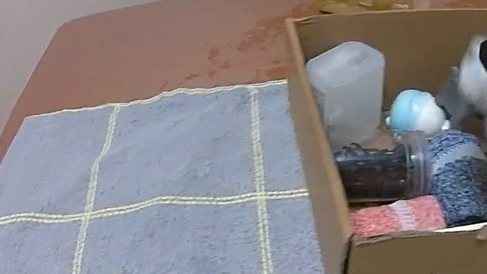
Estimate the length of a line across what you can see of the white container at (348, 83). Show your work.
Actual size ≈ 8.3 cm
Opposite edges: (338, 44), (369, 137)
Size in the image = √((369 − 338)² + (137 − 44)²) = 98 px
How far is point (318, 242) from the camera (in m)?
0.32
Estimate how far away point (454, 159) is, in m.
0.32
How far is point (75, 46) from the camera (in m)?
0.57
